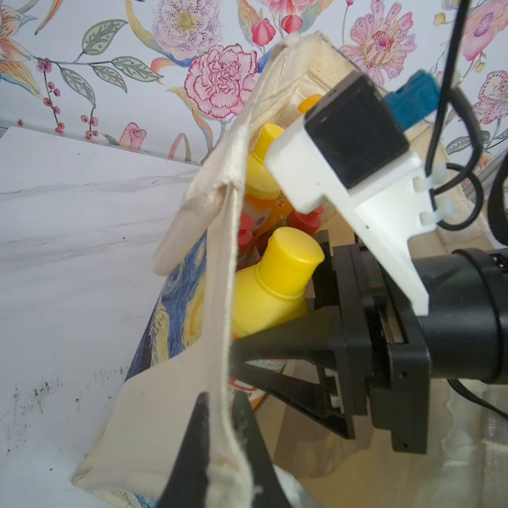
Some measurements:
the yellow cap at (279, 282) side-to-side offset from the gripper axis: 3cm to the right
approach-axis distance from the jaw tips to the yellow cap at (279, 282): 6cm
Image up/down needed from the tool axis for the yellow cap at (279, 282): up
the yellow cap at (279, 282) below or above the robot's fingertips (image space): above
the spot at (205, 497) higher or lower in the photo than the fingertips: lower
